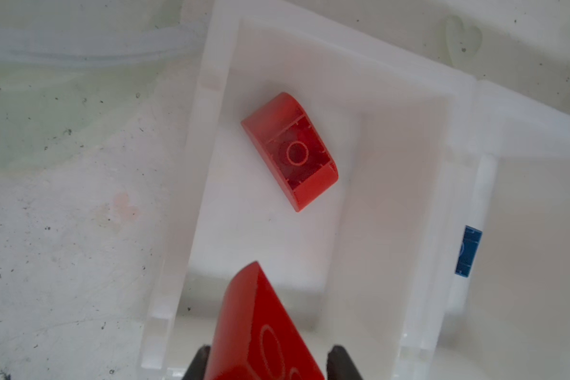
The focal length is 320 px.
<question>Any idea how wide the red lego at 282,133 is?</question>
<answer>35 millimetres.</answer>
<question>Estimate the physical length of the red lego at 282,133 from the picture.</question>
<answer>59 millimetres.</answer>
<question>How far off is the red lego at 282,133 from whoever took this picture?</question>
<answer>183 millimetres.</answer>
